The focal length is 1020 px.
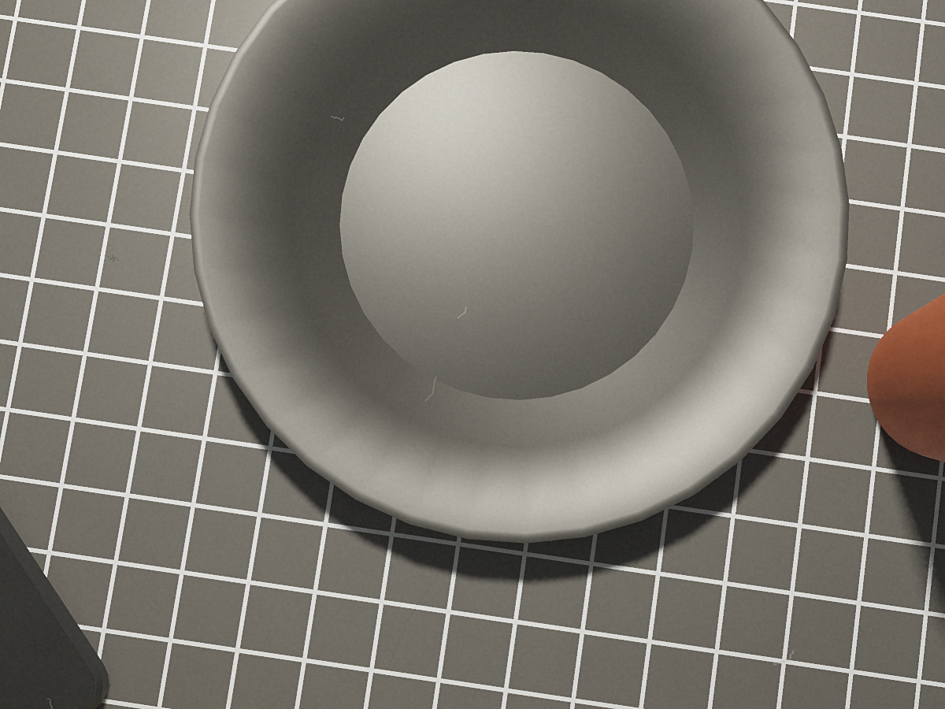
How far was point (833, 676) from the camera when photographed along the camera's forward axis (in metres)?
0.32

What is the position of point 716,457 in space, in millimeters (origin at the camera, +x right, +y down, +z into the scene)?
(73, 31, 306)

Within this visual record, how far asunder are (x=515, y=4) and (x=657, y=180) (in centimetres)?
7.4

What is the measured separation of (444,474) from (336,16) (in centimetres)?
14.8

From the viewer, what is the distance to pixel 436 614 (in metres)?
0.32

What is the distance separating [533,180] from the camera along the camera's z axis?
1.090 ft

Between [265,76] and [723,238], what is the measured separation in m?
0.15

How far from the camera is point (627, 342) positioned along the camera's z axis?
12.89 inches

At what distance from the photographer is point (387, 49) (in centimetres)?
33.1

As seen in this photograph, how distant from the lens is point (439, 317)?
328mm

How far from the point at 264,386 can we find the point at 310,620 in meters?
0.08

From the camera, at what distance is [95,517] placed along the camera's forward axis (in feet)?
1.07

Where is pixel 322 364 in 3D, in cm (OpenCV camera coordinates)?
(-4.7, 0.3, 31.8)

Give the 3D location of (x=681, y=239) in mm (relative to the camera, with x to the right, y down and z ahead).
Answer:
(68, -37, 330)

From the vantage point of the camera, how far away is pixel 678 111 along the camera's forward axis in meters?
0.33

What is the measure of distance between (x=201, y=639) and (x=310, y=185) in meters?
0.15

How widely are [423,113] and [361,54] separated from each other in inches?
1.06

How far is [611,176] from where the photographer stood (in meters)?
0.33
